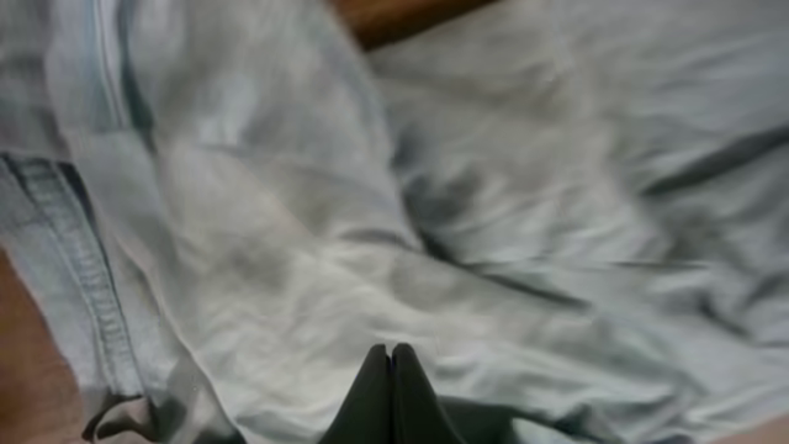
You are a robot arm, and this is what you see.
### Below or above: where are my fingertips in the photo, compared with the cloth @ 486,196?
below

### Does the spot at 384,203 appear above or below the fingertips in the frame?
above

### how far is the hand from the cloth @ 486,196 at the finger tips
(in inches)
2.5

